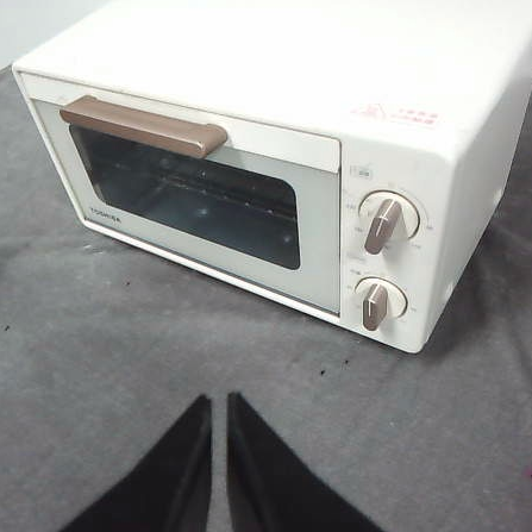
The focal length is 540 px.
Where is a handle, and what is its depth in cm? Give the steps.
Position in the image: (171, 135)
Edges: (139, 142), (146, 111)
Size in pixels = √((146 − 139)² + (142 − 111)²) = 32 px
True size ≈ 2.3 cm
Distance from the camera = focal length × true size / size in pixels = 540 × 2.3 / 32 = 38.8 cm
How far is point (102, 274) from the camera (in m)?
0.55
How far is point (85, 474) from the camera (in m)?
0.40
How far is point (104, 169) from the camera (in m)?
0.53
